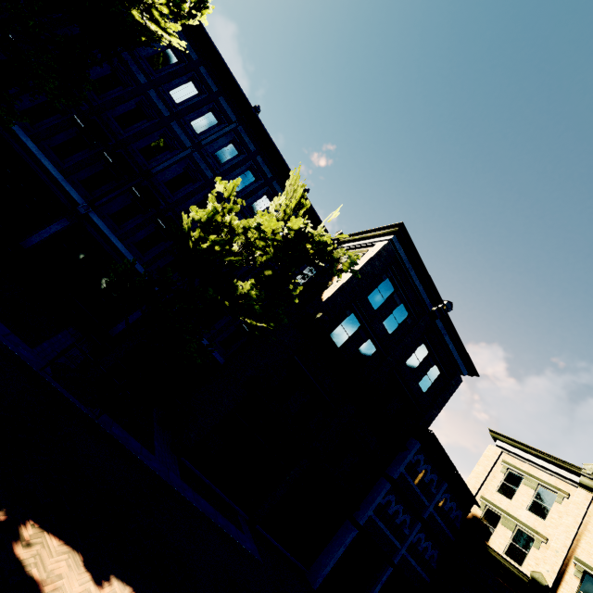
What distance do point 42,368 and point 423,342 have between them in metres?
17.5

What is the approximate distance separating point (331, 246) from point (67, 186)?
11.8 meters

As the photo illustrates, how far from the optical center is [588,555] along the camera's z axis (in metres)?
15.7

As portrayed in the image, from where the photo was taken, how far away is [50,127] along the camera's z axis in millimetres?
12656

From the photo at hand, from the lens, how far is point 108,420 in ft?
29.7

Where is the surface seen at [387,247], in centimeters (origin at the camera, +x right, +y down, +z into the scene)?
(488, -260, 1587)

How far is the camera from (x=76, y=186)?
13312 mm

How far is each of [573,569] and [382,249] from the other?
770 inches

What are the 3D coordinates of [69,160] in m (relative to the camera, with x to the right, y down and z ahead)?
(-10.04, -6.02, 13.14)

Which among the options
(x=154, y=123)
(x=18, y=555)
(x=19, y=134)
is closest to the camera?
(x=18, y=555)

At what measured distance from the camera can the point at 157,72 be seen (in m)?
14.5

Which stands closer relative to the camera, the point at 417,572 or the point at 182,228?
the point at 182,228

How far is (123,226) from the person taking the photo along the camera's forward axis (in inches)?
558

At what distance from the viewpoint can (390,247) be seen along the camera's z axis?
52.3 feet

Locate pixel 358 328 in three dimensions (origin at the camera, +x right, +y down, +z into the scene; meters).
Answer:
(3.25, 1.69, 15.66)

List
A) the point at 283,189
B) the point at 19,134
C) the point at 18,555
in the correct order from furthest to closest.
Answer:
the point at 283,189 > the point at 19,134 > the point at 18,555

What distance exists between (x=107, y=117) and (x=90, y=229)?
5269mm

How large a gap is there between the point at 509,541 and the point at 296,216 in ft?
74.8

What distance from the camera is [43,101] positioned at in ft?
41.4

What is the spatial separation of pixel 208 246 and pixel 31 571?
7.67 metres

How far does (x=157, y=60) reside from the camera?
571 inches

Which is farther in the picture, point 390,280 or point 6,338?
point 390,280

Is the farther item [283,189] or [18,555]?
[283,189]
